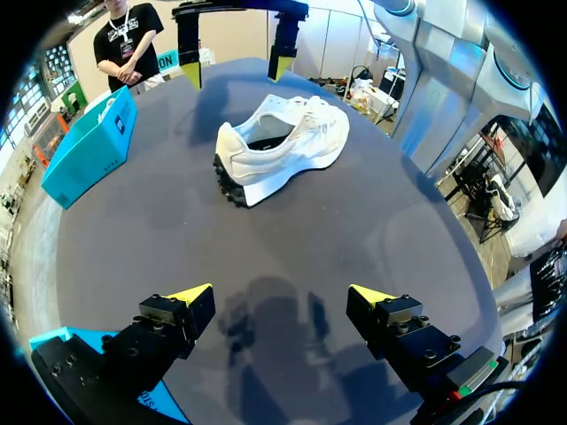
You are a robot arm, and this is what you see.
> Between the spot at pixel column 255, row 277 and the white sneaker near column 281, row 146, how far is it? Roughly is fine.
18 cm.
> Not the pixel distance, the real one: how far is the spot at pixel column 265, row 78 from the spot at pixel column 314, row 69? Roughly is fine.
209 cm.
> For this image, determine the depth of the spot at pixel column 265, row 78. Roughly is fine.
56 cm.
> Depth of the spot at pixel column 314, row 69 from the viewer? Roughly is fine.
194 cm.
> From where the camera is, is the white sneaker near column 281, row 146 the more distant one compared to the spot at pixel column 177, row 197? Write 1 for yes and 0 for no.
0
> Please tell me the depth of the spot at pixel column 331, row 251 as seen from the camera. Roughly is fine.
25 cm.
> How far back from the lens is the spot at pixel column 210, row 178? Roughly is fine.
31 cm.
